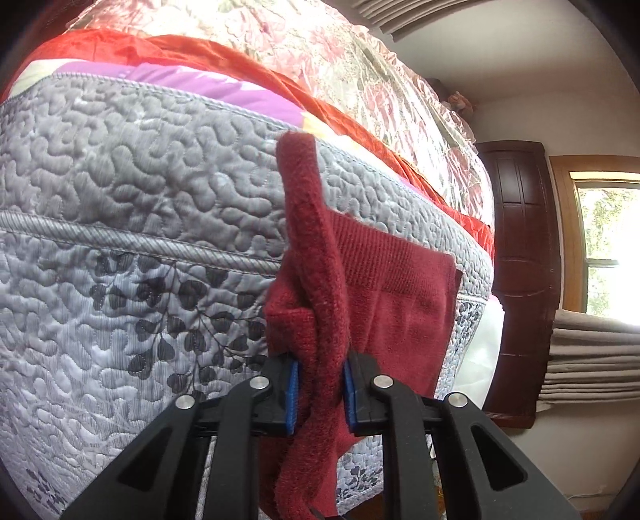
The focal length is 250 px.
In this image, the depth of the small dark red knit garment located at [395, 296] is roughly 323 millimeters.
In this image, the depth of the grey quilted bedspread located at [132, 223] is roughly 154 millimeters.
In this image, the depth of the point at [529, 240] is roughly 1033 millimeters.
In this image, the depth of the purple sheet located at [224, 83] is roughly 200 millimeters.
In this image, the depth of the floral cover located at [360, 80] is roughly 625 millimeters.
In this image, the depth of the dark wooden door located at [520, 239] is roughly 1070 millimeters.
